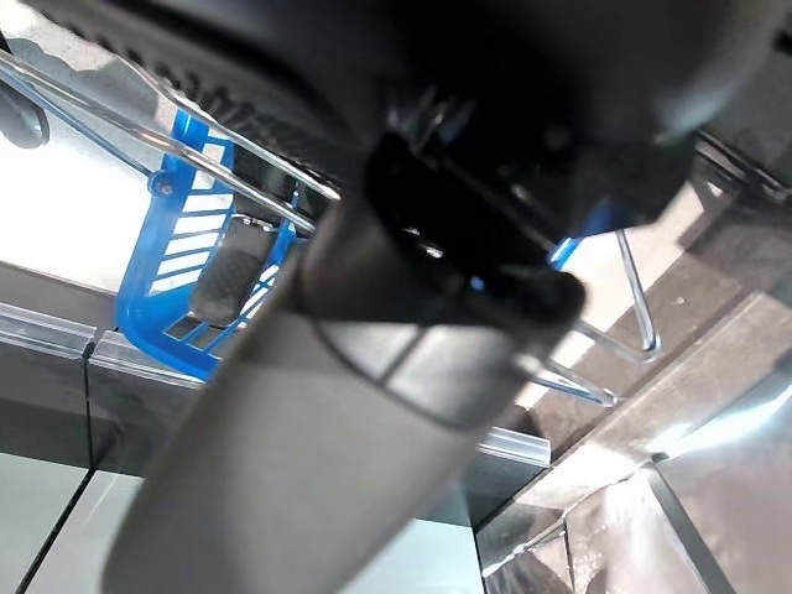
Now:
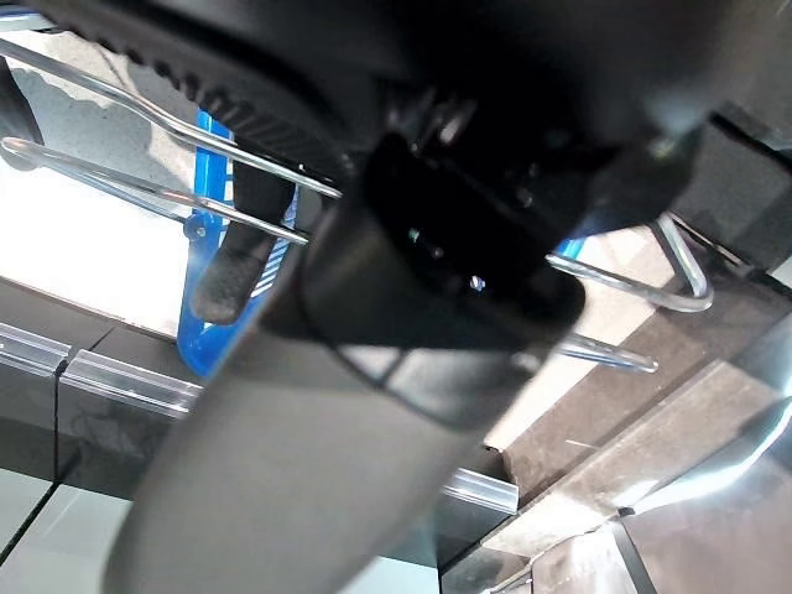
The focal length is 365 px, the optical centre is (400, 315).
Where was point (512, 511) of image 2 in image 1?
[545, 464]
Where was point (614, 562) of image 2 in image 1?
[649, 507]
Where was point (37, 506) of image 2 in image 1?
[76, 494]
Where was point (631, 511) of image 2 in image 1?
[665, 456]
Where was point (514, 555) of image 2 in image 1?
[547, 508]
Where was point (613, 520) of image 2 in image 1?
[646, 466]
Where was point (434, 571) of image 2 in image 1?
[469, 529]
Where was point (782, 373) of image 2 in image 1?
out of view
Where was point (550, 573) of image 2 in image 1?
[584, 523]
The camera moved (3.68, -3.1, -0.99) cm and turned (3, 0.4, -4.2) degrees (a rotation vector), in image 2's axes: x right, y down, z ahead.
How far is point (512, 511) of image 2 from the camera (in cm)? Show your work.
In image 1: (545, 464)
Lens distortion: small
With the camera's turn undone = (545, 464) rotated by (-3, -0.4, 4.2) degrees = (533, 497)
Parallax in x = 533 - 512 = 21 px
Pixels from centre = 533 - 400 = 133 px
Depth = (focal length * move right - pixels from centre * move ahead) / parallax = (365 * 3.68 - 133 * (-0.99)) / 21 = (1343.2 - (-131.67)) / 21 = 1474.87 / 21 = 70.2 cm
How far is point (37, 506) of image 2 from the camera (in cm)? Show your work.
In image 1: (76, 494)
Lens distortion: too large to triangulate
Depth ~ 57.7 cm
